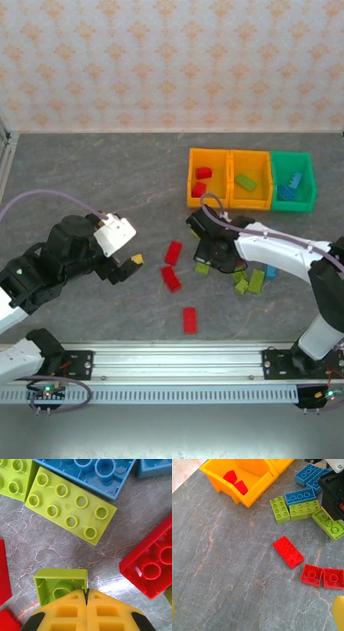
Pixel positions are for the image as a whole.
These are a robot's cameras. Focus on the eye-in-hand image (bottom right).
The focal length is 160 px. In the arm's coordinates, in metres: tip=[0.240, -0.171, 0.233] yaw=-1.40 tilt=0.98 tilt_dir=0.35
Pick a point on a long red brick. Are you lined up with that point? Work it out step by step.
Long red brick: at (288, 551)
Where the gripper would land if it went straight down: (286, 621)
Gap right in the picture ≈ 0.019 m
Gap up in the picture ≈ 0.125 m
Picture right, in the arm's axes = (cos(yaw), sin(yaw)) = (cos(-1.40), sin(-1.40)) = (0.170, -0.985)
Picture up, in the arm's axes = (-sin(yaw), cos(yaw)) = (0.985, 0.170)
Move = gap right × picture right + gap up × picture up = 0.019 × (0.170, -0.985) + 0.125 × (0.985, 0.170) = (0.126, 0.003) m
Goal = tip + move = (0.240, -0.171) + (0.126, 0.003) = (0.366, -0.168) m
Length of the move = √(0.126² + 0.003²) = 0.126 m
Lined up (within 0.02 m)? 0.126 ≥ 0.02, so no
